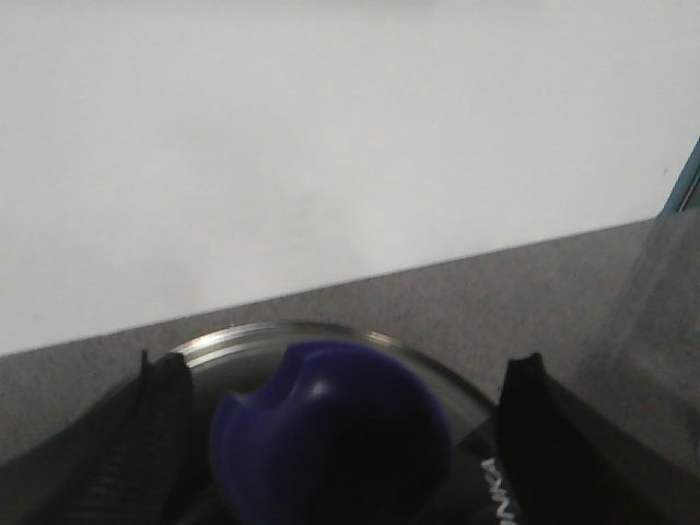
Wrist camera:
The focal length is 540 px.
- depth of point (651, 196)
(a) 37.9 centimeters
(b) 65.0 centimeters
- b
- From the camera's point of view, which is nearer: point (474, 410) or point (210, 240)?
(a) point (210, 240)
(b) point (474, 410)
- b
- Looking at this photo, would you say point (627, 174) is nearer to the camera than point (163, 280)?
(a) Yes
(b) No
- b
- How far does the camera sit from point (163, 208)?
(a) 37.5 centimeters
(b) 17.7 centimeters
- a
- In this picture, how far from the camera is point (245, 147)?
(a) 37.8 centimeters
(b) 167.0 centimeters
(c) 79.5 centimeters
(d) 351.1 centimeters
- a
